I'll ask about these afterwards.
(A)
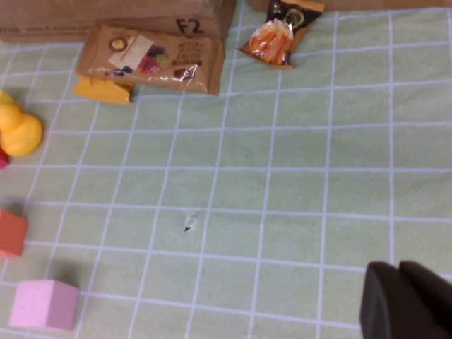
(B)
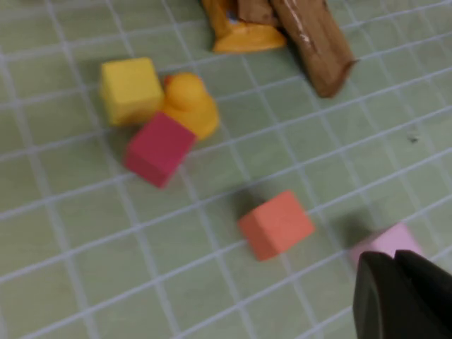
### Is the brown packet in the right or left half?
Right

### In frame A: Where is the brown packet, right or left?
Left

